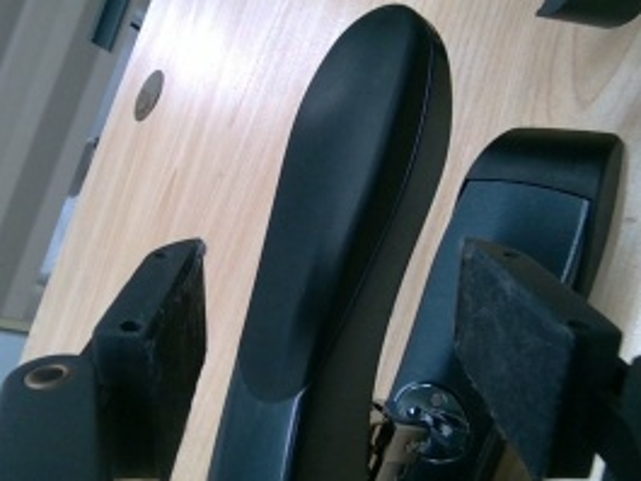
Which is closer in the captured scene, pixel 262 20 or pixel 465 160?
pixel 465 160

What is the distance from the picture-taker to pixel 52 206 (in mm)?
1420

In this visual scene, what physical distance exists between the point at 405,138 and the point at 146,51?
46.5cm

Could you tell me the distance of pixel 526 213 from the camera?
17.9cm

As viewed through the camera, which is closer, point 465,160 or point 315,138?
point 315,138

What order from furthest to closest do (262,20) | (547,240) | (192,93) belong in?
(192,93)
(262,20)
(547,240)

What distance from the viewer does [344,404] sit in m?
0.120

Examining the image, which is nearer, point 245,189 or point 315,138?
point 315,138

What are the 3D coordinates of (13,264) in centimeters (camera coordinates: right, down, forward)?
(-83.0, 6.5, 135.2)

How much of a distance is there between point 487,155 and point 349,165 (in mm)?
99

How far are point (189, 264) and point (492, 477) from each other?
0.133 meters

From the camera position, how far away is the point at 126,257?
406 millimetres

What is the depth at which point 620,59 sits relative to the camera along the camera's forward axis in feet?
0.617

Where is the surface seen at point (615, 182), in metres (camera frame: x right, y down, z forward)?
(0.093, -0.018, 0.174)

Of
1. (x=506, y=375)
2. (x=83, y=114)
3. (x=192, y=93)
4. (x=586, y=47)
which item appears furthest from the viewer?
(x=83, y=114)

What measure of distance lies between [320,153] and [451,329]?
93 millimetres

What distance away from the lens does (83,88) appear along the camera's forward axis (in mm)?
1436

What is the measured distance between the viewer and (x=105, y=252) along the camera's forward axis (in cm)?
43.7

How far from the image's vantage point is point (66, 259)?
495 millimetres

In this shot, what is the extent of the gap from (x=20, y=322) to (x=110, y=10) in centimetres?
90.4

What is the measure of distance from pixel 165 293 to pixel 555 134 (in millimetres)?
157

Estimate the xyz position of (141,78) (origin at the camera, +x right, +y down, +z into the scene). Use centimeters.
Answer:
(-17.1, -15.5, 49.1)

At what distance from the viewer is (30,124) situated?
1348 millimetres
